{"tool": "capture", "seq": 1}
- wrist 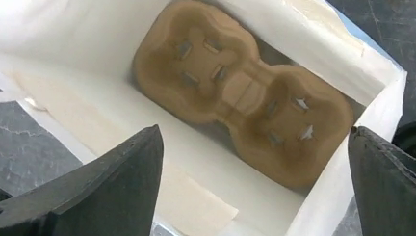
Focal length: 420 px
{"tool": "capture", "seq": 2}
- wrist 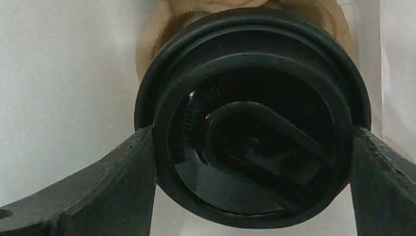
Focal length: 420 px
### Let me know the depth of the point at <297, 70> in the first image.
Approximately 38.8 cm.

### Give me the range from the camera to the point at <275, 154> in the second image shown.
Approximately 14.5 cm.

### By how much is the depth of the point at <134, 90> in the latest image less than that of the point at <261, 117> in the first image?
15.8 cm.

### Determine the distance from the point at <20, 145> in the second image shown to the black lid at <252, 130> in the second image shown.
Approximately 16.5 cm.

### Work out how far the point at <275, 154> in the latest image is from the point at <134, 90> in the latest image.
Approximately 12.5 cm.

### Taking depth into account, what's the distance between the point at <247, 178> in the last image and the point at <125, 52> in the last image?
Approximately 12.2 cm.

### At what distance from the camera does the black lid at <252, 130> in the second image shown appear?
Approximately 14.3 cm.

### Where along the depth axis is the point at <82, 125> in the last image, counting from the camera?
Approximately 25.4 cm.

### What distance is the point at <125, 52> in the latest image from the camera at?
Approximately 23.5 cm.

